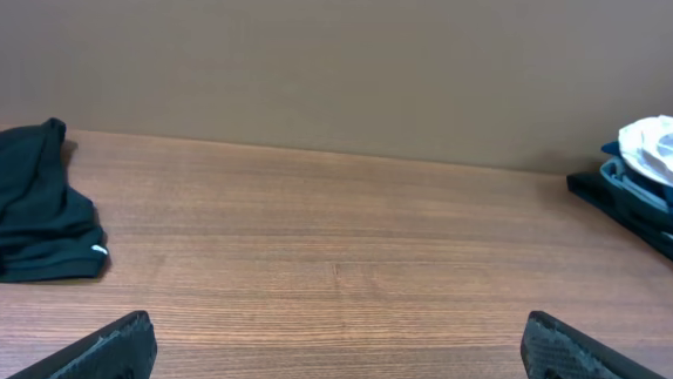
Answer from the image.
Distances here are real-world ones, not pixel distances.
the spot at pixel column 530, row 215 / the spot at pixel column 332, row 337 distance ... 14.9 inches
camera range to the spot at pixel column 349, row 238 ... 16.7 inches
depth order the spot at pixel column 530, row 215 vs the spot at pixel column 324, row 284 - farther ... The spot at pixel column 530, row 215
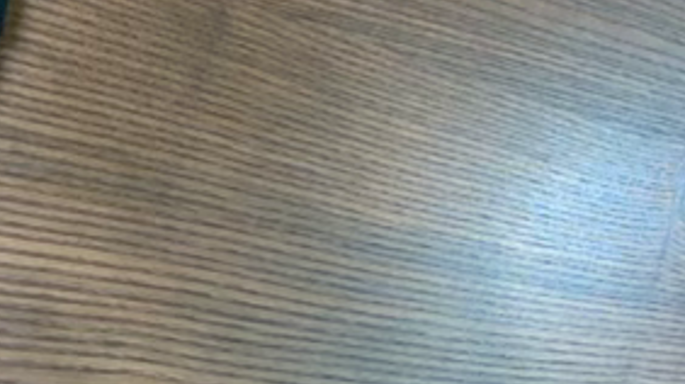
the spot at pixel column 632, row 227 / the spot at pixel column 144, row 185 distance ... 6.1 inches
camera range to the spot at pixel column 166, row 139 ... 6.8 inches
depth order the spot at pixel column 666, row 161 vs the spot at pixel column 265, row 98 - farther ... The spot at pixel column 666, row 161
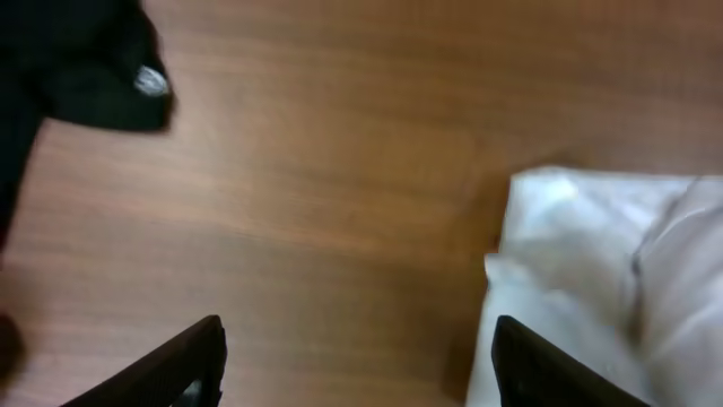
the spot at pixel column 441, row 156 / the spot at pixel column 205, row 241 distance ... 6.9 inches
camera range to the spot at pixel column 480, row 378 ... 10.2 inches
